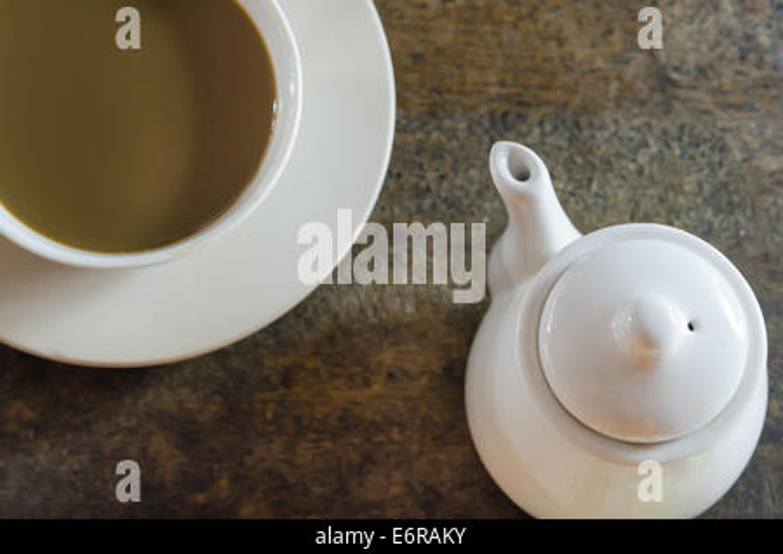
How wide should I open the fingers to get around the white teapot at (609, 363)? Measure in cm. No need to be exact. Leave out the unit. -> 11
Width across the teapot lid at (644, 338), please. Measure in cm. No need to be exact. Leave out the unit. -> 7
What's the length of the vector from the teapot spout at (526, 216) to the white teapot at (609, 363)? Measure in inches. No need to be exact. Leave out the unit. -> 3
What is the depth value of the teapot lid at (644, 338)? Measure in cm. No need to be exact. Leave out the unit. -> 43
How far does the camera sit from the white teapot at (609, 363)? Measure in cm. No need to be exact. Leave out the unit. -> 45
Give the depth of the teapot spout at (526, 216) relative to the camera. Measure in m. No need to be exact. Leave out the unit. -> 0.50
